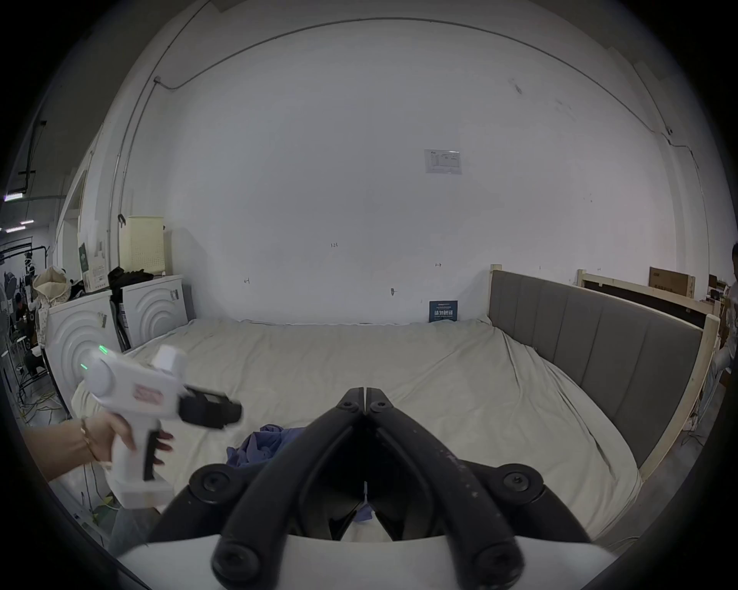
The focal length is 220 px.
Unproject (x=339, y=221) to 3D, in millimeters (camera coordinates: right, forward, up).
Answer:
(-174, 1222, 437)

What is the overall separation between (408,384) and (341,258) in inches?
33.72

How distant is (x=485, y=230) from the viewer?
1.160m

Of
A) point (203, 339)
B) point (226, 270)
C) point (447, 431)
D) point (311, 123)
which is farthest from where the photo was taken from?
point (226, 270)

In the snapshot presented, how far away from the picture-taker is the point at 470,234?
3.854 feet

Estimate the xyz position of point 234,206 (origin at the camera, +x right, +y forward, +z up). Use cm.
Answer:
(-93.5, 124.8, 62.3)

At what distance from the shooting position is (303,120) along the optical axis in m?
1.101

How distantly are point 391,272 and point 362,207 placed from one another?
16.18 inches

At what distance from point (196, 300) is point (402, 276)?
1618 mm

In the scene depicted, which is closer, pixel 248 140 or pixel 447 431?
pixel 447 431

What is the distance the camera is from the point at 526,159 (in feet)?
3.371

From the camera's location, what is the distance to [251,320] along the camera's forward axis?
1.255 metres

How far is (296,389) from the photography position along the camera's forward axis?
1.959 ft

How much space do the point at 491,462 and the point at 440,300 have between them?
1.016m

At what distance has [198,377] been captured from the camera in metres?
0.589

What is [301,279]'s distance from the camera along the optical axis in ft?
4.277

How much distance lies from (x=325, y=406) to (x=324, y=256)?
0.919 m

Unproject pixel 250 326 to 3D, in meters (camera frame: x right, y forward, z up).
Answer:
(-0.704, 1.168, -0.184)

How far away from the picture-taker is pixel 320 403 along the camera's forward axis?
0.539 meters

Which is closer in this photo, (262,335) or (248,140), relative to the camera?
(262,335)

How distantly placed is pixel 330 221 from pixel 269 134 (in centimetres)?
82.0

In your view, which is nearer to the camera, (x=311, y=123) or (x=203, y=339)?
(x=203, y=339)

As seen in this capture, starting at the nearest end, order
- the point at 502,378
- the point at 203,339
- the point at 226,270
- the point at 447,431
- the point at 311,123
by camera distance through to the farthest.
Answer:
1. the point at 447,431
2. the point at 502,378
3. the point at 203,339
4. the point at 311,123
5. the point at 226,270
